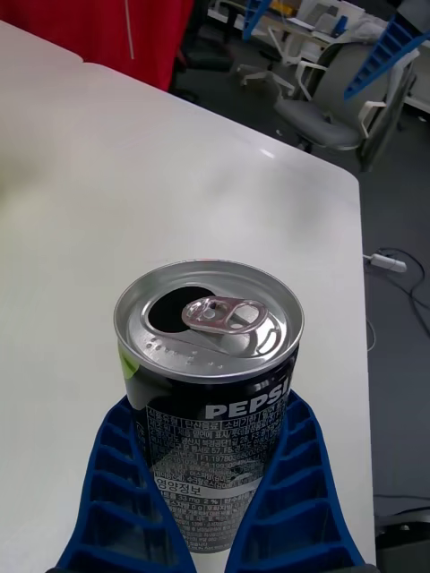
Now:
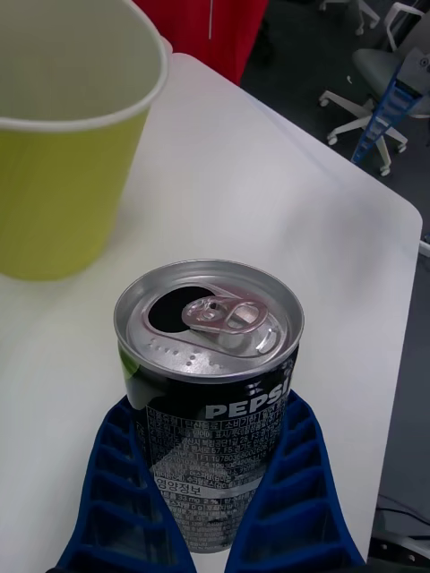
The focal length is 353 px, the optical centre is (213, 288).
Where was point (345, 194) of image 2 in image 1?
[275, 161]
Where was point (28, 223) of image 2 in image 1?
out of view
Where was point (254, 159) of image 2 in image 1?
[175, 135]
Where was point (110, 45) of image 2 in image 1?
out of view
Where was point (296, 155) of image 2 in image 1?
[218, 133]
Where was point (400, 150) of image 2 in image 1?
hidden
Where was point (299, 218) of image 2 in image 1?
[229, 178]
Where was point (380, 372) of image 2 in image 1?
[344, 305]
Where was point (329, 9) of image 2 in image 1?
[250, 84]
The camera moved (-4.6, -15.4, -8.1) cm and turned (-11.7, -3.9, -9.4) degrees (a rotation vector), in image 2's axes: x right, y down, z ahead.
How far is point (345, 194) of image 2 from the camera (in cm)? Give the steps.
In image 1: (275, 161)
Lens distortion: small
Corrected for the turn = (275, 161) rotated by (11.7, 3.9, 9.4) degrees = (336, 85)
Disparity in y = 85 − 194 = -109 px
Pixels from centre = 85 − 288 = -203 px
Depth = (focal length × move down − pixels from centre × move ahead) / disparity = (353 × (-15.4) − (-203) × (-8.1)) / (-109) = (-5436.2 − 1644.3) / (-109) = -7080.5 / (-109) = 65.0 cm
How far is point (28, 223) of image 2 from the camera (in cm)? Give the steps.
In image 1: out of view, so can't triangulate
Estimated depth ≈ 28.2 cm
